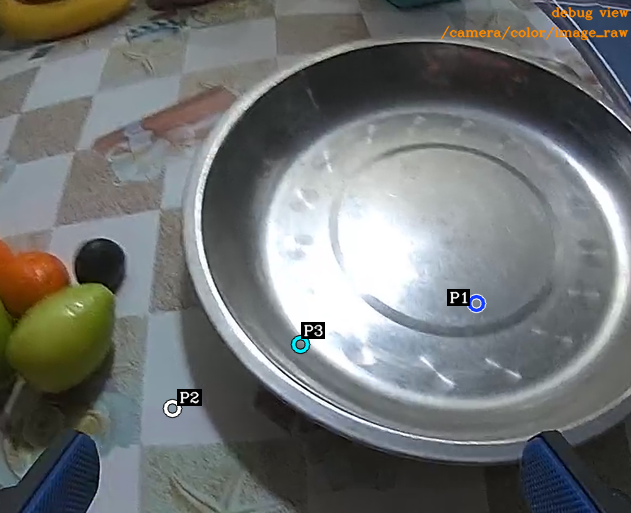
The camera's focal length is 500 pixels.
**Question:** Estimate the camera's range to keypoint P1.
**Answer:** About 21.0 cm.

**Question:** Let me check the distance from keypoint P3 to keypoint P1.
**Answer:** About 7.9 cm.

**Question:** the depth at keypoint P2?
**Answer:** About 19.2 cm.

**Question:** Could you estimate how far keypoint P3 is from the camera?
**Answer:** About 20.1 cm.

